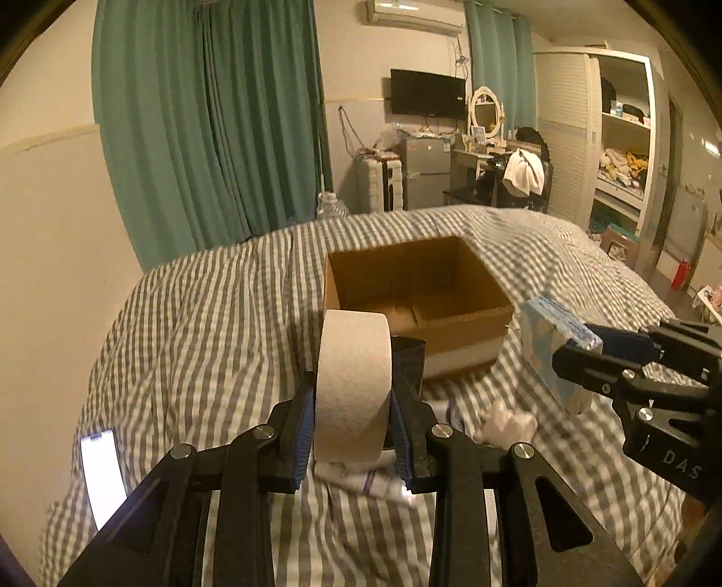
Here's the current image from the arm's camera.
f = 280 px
Question: How far is the spot at column 198, row 313 from where the picture was taken?
Answer: Approximately 38.0 centimetres

Question: Camera distance of the spot at column 228, row 91?
Answer: Approximately 145.9 centimetres

Question: i need the depth for the spot at column 216, row 438
Answer: Approximately 22.2 centimetres

Question: Estimate the distance between the camera and the spot at column 502, row 436.
Answer: Approximately 23.9 centimetres

Question: In terms of distance from the camera, does the spot at column 534, row 163 exceed the spot at column 557, row 158? Write 1 for yes and 0 for no.
Answer: 0

